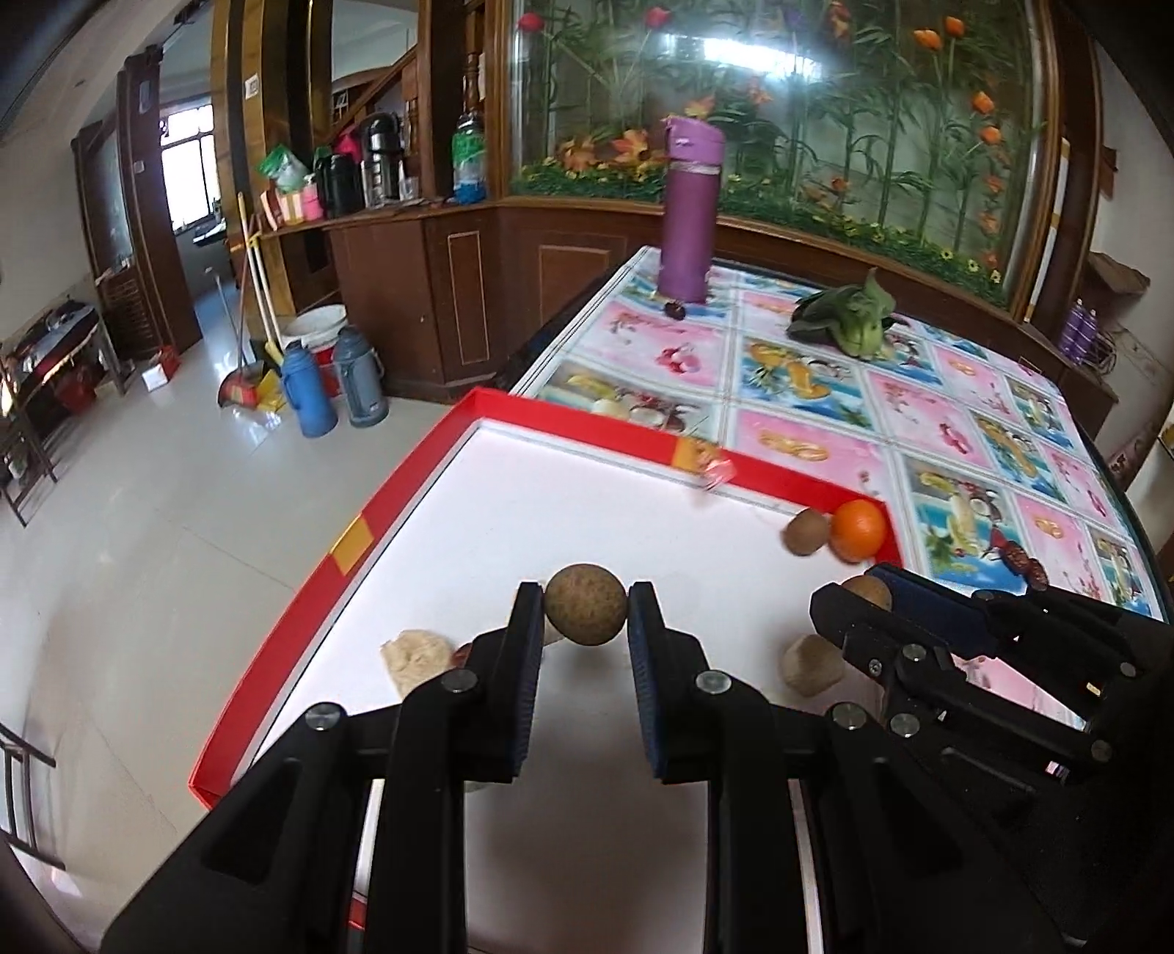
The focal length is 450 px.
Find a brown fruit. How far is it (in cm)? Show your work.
Pixel: (585, 597)
Endpoints: (585, 564), (585, 645)
Size in pixels = 645 − 564 = 81 px
Actual size ≈ 2.2 cm
Distance from the camera = focal length × actual size ÷ size in pixels = 450 × 2.2 ÷ 81 = 12.2 cm
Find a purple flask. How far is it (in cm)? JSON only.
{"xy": [695, 144], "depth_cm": 36.6}
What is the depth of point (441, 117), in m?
1.042
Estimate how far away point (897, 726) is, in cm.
6.2
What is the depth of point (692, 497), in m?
0.252
